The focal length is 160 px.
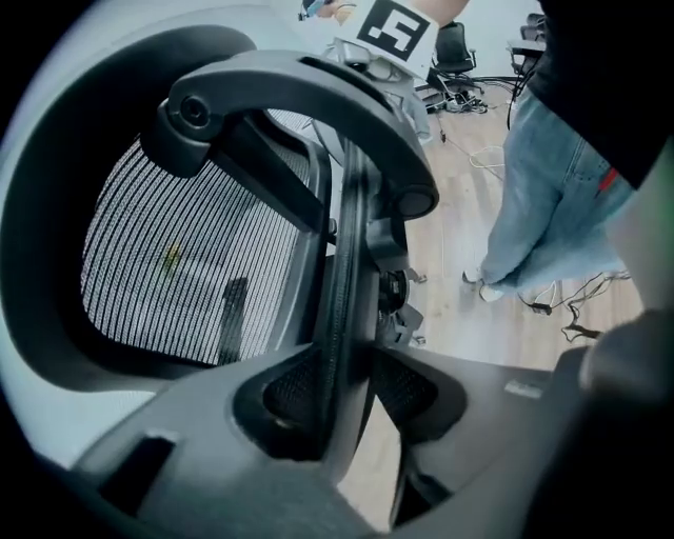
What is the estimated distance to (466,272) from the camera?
0.805 metres

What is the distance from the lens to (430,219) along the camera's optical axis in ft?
3.363

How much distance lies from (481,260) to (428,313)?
461 mm

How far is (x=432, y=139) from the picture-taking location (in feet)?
3.931

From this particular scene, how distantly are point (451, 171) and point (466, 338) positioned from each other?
1.244m

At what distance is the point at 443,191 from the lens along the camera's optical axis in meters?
1.017

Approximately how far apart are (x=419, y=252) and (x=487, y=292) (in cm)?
48.9

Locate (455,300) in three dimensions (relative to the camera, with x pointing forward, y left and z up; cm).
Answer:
(80.7, -68.0, -19.2)

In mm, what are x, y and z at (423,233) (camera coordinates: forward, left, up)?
(1029, -590, 246)

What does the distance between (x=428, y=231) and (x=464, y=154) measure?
85.8cm

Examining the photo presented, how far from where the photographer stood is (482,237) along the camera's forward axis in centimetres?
78.7

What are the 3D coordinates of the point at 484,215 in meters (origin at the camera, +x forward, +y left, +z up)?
(0.802, -0.955, 0.349)

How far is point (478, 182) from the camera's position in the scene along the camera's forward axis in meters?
0.873

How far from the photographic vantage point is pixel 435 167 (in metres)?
1.107

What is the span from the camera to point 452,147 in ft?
3.462

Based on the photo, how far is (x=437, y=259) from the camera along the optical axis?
0.934 m

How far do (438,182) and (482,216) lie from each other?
45.2 centimetres
